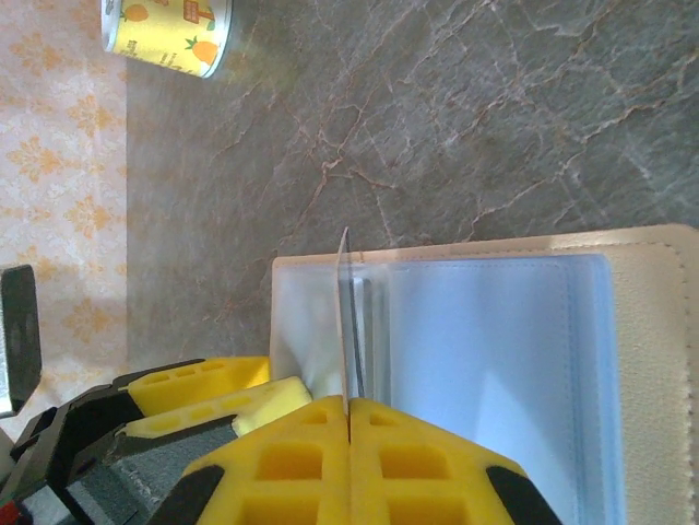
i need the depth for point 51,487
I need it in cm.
About 12.1 centimeters.
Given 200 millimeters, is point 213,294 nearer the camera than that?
No.
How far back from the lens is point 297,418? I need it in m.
About 0.080 meters.
